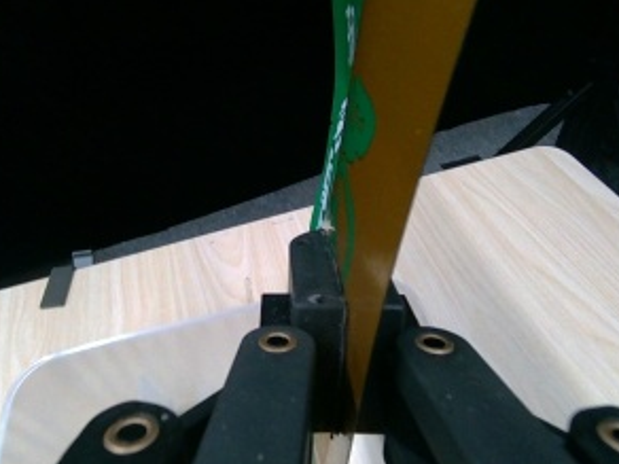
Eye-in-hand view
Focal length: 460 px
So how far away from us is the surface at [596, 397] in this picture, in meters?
Roughly 0.318 m from the viewpoint.
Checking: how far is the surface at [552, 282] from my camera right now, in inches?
Roughly 15.0 in.
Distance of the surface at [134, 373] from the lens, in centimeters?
I'd say 28.3 cm.
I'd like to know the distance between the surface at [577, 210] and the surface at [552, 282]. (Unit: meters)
Somewhere around 0.092 m.
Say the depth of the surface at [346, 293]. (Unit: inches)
About 3.2 in from the camera.
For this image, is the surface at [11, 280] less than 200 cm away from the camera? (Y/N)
Y
